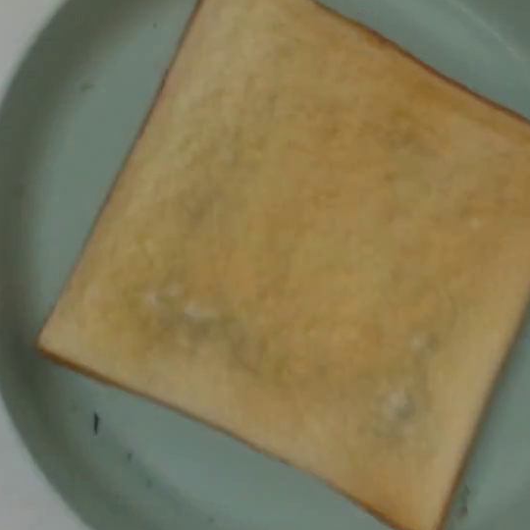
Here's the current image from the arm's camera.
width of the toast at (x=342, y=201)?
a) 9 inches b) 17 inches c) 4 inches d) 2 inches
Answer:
c
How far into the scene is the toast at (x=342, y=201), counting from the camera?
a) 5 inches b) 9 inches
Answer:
b
